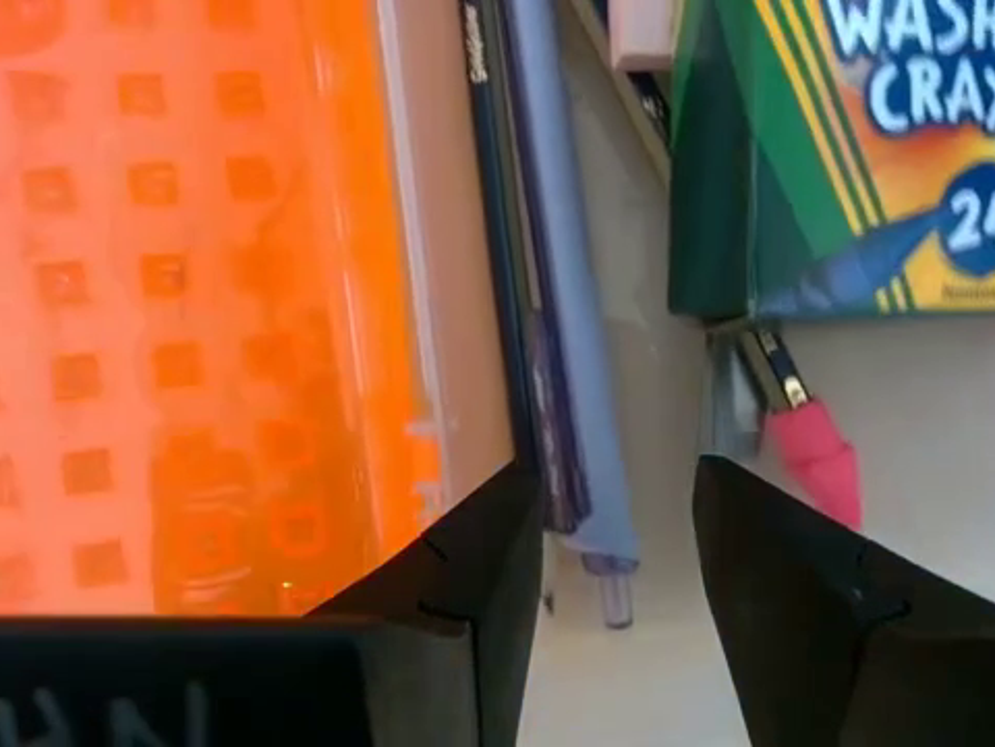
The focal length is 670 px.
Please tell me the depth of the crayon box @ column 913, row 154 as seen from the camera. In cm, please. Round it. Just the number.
10
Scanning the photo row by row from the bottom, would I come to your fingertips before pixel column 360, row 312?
yes
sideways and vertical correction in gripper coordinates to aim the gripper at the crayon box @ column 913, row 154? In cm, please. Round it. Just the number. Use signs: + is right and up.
(4, 5)
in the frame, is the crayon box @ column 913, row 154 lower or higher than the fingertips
higher
